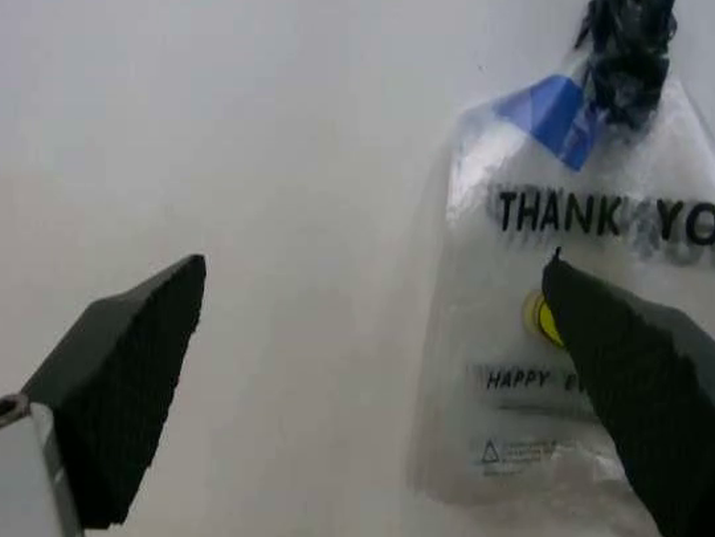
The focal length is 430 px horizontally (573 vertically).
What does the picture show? A translucent plastic bag with black printed text and a bunched dark top lies on a plain whitish surface, with two dark gripper fingers in view.
How far back from the lens is pixel (419,432) (inches)? A rough figure will do. 18
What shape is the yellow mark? Round, like a circle
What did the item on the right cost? Can't tell from the photo
